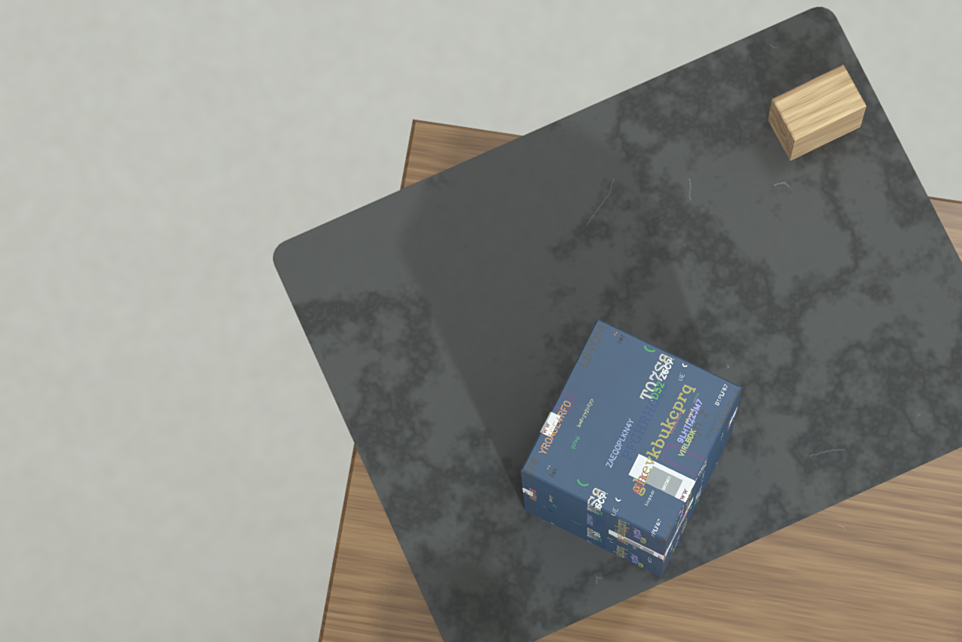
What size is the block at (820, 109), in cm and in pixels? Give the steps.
Physical span ~ 4.5 cm
Edges: (775, 132), (858, 92)
Span in the image = sqrt((858 - 775)**2 + (132 - 92)**2) = 92 px
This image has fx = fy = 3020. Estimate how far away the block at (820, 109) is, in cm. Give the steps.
Depth = focal length * physical span / span in the image = 3020 * 4.5 / 92 = 147.7 cm
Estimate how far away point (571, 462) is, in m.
1.33
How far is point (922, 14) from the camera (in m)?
2.26
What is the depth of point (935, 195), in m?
2.23
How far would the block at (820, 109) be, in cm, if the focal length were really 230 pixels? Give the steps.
Depth = focal length * physical span / span in the image = 230 * 4.5 / 92 = 11.2 cm
